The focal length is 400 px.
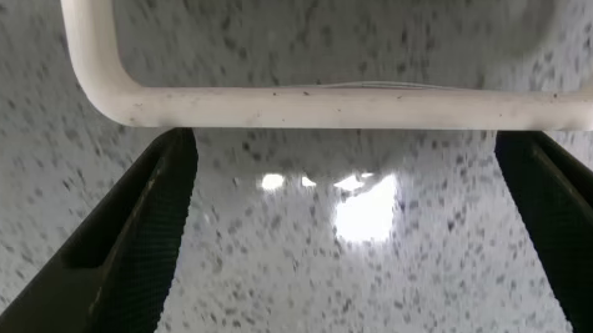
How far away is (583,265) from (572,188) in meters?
0.016

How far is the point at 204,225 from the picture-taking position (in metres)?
0.163

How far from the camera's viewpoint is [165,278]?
9.5 cm

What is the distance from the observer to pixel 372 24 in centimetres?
13.6

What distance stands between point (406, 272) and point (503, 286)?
42 mm

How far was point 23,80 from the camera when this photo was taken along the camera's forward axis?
0.147 meters

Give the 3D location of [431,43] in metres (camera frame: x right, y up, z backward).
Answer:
(0.047, 0.043, -0.137)

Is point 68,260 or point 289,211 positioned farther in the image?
point 289,211

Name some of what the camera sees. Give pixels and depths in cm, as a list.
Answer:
- white loop handle (347, 109): 10.6 cm

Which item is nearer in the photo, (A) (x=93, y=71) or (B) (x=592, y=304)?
(B) (x=592, y=304)

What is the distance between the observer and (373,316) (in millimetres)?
175

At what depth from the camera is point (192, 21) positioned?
0.453 ft

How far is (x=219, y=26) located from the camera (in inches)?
5.44

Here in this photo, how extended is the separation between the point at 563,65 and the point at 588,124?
48 millimetres

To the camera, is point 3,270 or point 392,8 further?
point 3,270

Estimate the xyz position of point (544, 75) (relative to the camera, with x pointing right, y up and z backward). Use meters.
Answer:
(0.089, 0.033, -0.139)

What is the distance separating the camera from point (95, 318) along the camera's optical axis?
0.216 ft
